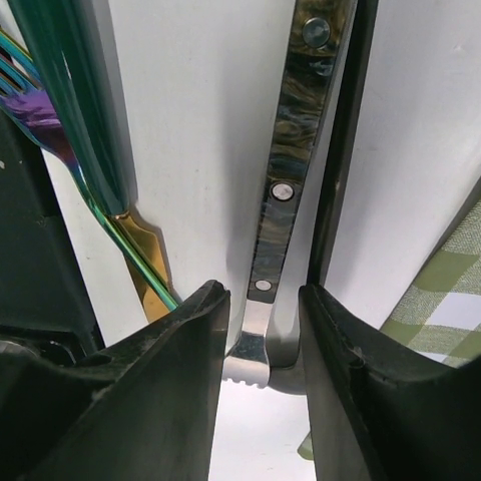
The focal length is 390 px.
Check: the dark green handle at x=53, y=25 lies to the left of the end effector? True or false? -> True
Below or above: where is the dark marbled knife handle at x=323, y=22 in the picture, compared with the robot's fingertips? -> In the picture, the dark marbled knife handle at x=323, y=22 is above the robot's fingertips.
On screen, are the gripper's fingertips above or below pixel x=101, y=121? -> In the image, the gripper's fingertips are below pixel x=101, y=121.
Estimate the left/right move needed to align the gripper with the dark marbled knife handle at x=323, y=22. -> Around 15 mm right.
